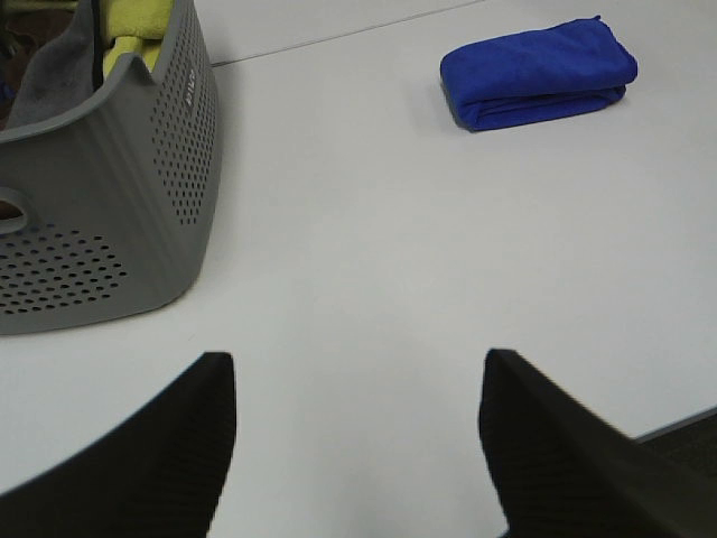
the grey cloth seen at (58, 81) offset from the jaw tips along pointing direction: 38 centimetres
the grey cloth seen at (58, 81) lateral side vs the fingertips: left
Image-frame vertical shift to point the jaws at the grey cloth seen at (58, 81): up
